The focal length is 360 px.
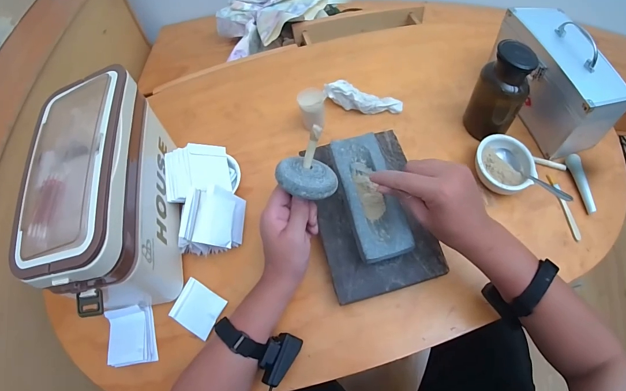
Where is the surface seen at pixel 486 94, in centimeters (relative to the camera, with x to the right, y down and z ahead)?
(25.5, -15.2, 46.5)

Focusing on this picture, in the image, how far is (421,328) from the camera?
1.379ft

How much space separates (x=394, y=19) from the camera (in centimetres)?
76.6

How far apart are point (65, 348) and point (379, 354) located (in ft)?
1.673

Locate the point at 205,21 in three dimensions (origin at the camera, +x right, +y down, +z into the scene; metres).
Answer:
(-0.379, -0.615, 1.099)

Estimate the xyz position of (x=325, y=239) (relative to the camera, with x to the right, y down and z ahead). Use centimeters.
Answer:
(1.6, 5.7, 45.1)

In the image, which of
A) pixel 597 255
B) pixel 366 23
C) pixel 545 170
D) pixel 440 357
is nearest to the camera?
pixel 597 255

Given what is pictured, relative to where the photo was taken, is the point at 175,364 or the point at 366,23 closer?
the point at 175,364

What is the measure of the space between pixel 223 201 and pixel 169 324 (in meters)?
0.195

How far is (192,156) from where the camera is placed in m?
0.492

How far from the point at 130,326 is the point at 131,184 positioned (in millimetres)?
213

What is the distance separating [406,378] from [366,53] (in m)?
0.865

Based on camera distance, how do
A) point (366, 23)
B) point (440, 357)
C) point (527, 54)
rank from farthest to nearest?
point (366, 23) → point (440, 357) → point (527, 54)

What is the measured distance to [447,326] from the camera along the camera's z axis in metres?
0.419

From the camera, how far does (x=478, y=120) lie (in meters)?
0.506

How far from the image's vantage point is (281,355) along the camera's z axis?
38.5cm

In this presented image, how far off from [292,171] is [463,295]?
281 millimetres

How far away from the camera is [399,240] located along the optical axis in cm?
39.0

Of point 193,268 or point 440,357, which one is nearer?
point 193,268

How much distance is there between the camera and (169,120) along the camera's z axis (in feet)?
2.077

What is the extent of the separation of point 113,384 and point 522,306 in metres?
0.564

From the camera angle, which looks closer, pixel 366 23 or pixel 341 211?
pixel 341 211

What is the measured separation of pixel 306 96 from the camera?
0.533 m
